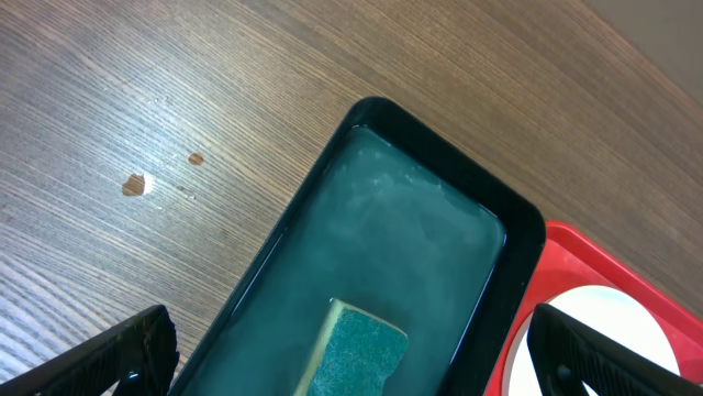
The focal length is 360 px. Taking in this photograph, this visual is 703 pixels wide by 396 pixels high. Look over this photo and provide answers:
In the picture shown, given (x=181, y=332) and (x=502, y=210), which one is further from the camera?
(x=502, y=210)

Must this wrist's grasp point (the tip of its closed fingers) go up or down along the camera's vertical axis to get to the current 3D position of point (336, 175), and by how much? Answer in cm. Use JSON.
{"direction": "up", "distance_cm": 5.2}

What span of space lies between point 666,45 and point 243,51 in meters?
0.48

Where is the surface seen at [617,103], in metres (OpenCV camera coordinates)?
(0.289, -0.103, 0.384)

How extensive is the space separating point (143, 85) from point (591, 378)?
295 mm

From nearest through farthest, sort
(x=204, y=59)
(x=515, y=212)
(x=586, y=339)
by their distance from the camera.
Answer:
(x=586, y=339)
(x=204, y=59)
(x=515, y=212)

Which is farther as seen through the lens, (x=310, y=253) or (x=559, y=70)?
(x=559, y=70)

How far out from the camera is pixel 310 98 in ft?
0.95

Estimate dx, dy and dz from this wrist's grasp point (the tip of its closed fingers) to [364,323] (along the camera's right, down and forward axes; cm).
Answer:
(0.9, 5.1, 14.7)

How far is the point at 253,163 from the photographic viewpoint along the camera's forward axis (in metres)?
0.27

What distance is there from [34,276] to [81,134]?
0.10 metres

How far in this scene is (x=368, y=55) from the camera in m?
0.31

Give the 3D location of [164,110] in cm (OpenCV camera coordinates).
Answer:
(-13.6, -6.4, 25.6)

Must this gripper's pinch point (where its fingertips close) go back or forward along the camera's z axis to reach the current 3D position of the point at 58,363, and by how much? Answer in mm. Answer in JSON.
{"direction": "back", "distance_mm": 31}

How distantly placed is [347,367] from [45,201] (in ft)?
0.73

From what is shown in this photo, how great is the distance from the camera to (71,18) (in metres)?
0.25

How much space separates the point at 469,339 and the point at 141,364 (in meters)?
0.26

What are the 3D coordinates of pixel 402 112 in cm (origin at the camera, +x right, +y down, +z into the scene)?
(3.7, -6.3, 26.2)

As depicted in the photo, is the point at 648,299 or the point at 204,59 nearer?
the point at 204,59

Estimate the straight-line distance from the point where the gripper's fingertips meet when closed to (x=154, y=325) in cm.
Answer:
4.9

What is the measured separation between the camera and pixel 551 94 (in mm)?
360

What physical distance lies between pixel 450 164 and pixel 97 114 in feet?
0.85

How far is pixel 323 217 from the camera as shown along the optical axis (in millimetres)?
273

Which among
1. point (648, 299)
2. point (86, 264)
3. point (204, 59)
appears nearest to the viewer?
point (86, 264)

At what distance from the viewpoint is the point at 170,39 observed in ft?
0.87

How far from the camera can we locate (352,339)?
0.24 metres

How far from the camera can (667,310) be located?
0.34m
